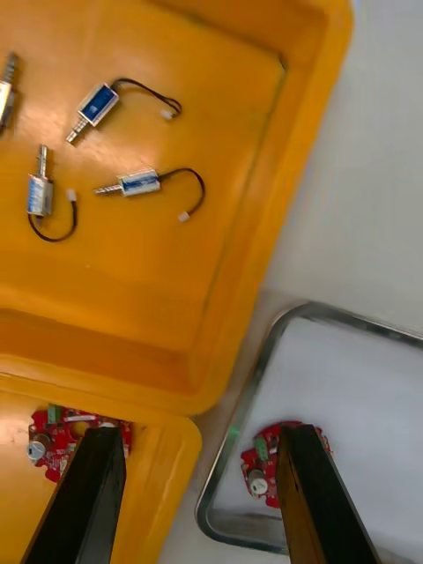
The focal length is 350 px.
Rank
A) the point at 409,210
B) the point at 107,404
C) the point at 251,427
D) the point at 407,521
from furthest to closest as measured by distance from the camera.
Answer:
the point at 407,521 > the point at 251,427 > the point at 409,210 > the point at 107,404

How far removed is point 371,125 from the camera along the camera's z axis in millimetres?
298

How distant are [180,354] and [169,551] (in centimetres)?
22.6

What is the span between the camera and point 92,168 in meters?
0.280

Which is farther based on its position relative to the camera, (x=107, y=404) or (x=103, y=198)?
(x=103, y=198)

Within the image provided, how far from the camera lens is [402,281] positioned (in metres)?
0.331

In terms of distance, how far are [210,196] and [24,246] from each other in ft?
0.530

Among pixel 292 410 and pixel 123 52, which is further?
pixel 292 410

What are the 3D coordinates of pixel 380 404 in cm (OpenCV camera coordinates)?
(18.2, 13.4, 35.2)

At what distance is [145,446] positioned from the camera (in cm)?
33.7

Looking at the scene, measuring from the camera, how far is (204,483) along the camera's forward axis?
1.067ft

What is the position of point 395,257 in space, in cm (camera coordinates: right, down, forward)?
(18.2, -1.5, 32.5)

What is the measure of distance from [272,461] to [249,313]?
0.188 meters

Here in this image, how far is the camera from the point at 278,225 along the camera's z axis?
0.240m

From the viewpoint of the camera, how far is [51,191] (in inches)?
10.85

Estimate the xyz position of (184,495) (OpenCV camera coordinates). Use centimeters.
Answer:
(-1.9, 22.9, 35.3)

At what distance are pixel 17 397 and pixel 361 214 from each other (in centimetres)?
35.5

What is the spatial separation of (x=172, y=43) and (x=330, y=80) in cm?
12.8

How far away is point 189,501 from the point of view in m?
0.355

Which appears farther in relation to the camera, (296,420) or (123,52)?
(296,420)

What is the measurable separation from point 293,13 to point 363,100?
0.340 ft

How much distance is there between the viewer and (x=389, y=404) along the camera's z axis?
0.354m

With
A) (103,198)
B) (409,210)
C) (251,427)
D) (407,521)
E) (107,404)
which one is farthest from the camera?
(407,521)
